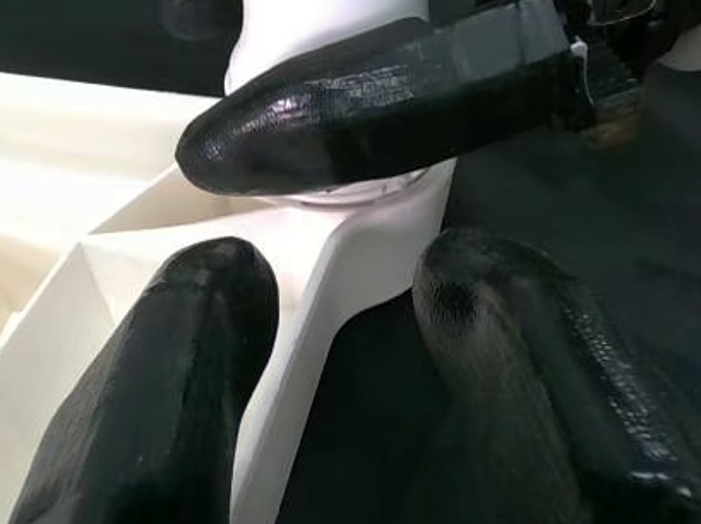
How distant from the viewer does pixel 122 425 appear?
0.059 metres

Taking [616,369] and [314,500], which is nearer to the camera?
[616,369]

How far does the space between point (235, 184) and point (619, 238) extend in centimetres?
12.5

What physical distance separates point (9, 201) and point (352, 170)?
0.334ft

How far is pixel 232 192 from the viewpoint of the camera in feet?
0.410

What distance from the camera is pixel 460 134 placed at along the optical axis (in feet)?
0.372

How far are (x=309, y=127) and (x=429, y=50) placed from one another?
2.2 centimetres

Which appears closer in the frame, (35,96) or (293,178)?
(293,178)

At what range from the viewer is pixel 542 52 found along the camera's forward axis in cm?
10.8

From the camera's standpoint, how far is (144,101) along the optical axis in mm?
162

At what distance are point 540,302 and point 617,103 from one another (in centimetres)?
5.2

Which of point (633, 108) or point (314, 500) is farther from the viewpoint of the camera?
point (314, 500)

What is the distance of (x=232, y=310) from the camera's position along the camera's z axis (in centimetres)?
8.1

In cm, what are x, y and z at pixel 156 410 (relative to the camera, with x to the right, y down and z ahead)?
(-1.7, 1.3, 6.1)

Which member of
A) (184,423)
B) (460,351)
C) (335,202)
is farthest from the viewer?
(335,202)

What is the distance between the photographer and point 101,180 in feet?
0.567

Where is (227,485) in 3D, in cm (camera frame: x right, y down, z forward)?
(-1.3, 2.3, 7.1)

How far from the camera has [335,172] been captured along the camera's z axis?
0.114 m

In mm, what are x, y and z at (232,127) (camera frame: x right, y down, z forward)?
(-20, -22, 113)

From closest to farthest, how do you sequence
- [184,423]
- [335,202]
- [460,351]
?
1. [184,423]
2. [460,351]
3. [335,202]

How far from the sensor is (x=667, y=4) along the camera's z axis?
12.3cm

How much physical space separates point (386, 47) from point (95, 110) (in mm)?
87
